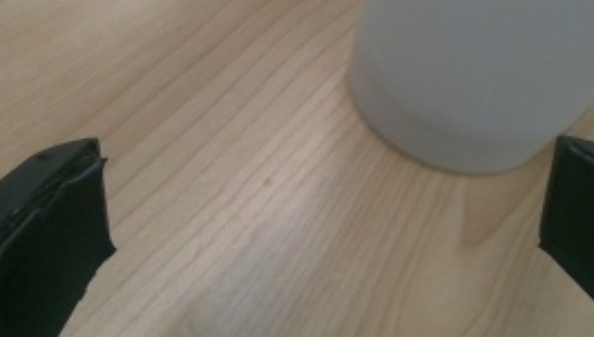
So which is further, the spot at (141, 99) or the cup @ (537, 7)?
The spot at (141, 99)
What's the distance to the spot at (280, 197) from the camera position? Roughly is fine.
17 centimetres
Let me know the depth of the spot at (570, 304). Roughly is fine.
16 centimetres
Estimate how far from the lens the spot at (438, 146) is. Roughly is fine.
17 centimetres
Estimate the distance from the camera to the spot at (380, 326). Roughly is fine.
15 centimetres
Checking: how far is the spot at (425, 108) from my camera right now? Roughly is fine.
16 centimetres
Report the depth value at the spot at (345, 32). Roughly is fine.
21 centimetres
